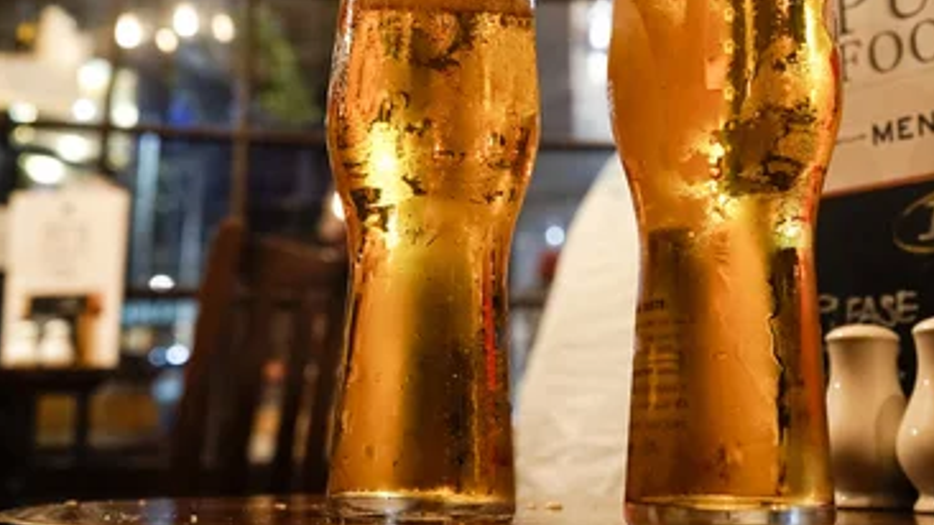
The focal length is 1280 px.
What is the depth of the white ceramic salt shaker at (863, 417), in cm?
79.5
